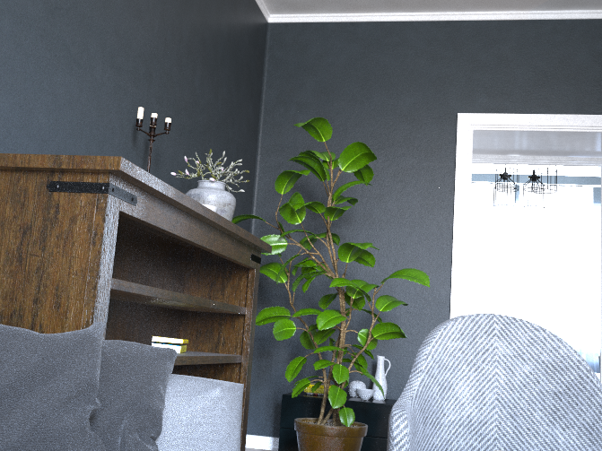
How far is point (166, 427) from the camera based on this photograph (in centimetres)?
178

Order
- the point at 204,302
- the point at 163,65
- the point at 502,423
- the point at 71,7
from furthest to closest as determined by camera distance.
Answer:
the point at 163,65 → the point at 204,302 → the point at 71,7 → the point at 502,423

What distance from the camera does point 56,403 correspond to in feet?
4.65

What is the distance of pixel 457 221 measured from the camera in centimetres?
519

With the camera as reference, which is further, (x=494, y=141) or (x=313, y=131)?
(x=494, y=141)

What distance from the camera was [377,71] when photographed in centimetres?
549

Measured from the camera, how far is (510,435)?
203 cm

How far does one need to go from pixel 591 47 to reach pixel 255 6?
7.37ft

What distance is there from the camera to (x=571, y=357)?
2026mm

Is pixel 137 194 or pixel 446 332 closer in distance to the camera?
pixel 446 332

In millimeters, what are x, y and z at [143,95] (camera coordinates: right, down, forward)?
(-702, -582, 3525)

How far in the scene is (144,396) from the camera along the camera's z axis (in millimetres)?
1682

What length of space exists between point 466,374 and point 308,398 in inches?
109

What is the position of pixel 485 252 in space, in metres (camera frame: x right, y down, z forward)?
(2.21, 0.32, 9.60)

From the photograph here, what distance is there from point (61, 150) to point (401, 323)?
296 centimetres

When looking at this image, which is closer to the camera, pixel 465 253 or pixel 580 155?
pixel 465 253

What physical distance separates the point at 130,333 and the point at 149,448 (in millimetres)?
1789

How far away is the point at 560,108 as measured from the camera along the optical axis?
5218 mm

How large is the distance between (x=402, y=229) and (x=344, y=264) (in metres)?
0.45

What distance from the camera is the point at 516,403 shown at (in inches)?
80.4

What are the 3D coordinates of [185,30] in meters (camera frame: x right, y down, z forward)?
(-0.59, -1.00, 4.01)

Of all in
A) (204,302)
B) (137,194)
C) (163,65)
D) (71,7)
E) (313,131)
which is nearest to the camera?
(137,194)

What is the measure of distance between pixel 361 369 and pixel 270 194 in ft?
5.37
